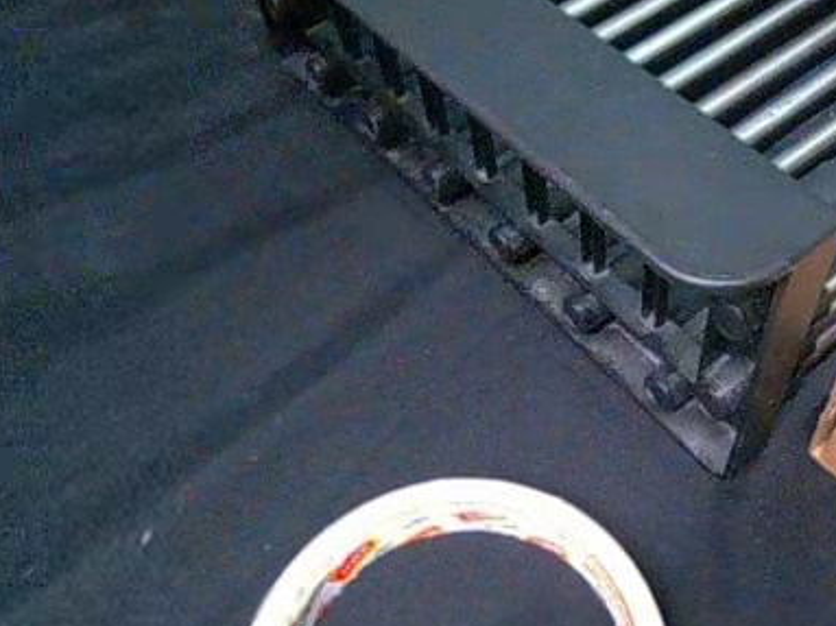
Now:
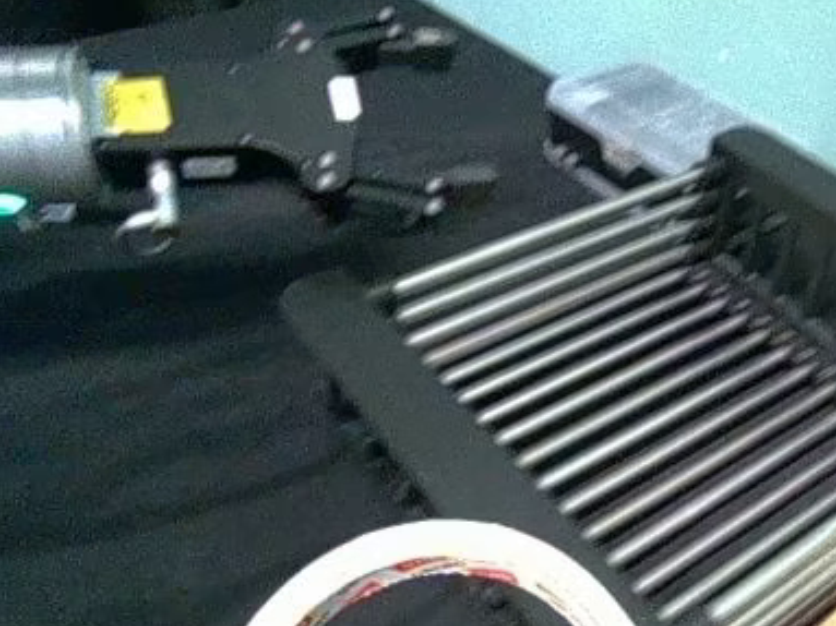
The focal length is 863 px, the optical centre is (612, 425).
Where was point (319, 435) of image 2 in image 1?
[258, 74]
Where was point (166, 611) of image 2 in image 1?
[78, 306]
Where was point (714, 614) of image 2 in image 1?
out of view
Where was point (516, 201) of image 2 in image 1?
out of view
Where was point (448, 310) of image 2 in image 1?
out of view
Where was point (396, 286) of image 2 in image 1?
out of view
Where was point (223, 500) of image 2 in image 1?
[139, 167]
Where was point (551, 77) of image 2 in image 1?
out of view
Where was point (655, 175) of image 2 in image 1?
out of view
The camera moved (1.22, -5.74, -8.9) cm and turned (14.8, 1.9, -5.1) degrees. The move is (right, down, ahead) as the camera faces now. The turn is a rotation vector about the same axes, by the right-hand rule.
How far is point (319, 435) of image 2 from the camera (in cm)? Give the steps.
In image 1: (258, 74)
Lens distortion: small
With the camera's turn undone = (258, 74) rotated by (-14.8, -1.9, 5.1) degrees = (272, 282)
Parallax in y = 282 - 435 = -153 px
Pixels from centre = 282 - 425 = -143 px
Depth = (focal length * move down - pixels from centre * move ahead) / parallax = (863 * (-5.74) - (-143) * (-8.9)) / (-153) = (-4953.62 - 1272.7) / (-153) = -6226.32 / (-153) = 40.7 cm
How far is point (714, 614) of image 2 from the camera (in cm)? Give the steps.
In image 1: out of view, so can't triangulate
Depth by eye ~ 25.8 cm
